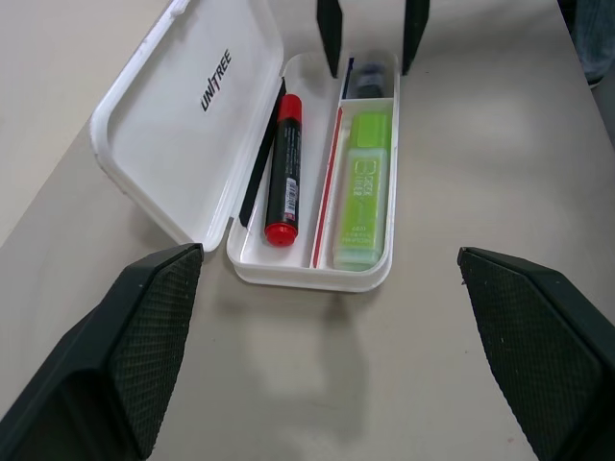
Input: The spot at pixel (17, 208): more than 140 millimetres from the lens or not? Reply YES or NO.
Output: YES
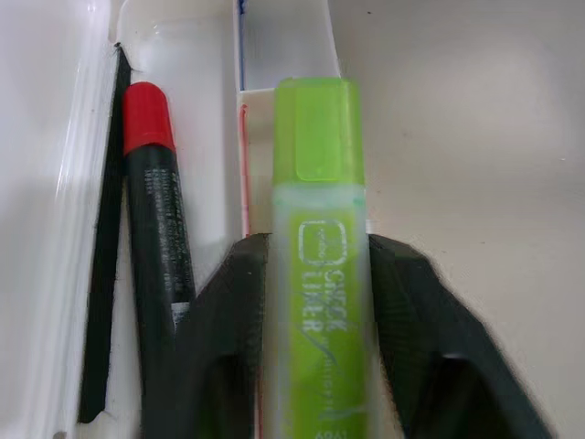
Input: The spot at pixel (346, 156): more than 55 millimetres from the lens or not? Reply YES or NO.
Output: YES
